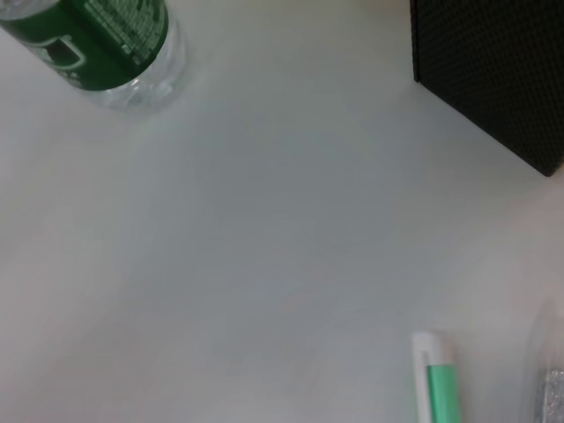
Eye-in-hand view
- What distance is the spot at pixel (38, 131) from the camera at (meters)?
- It's about 0.279 metres away.
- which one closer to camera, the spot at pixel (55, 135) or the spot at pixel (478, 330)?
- Pretty sure it's the spot at pixel (478, 330).
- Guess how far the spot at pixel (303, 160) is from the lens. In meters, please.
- It's roughly 0.239 metres from the lens.
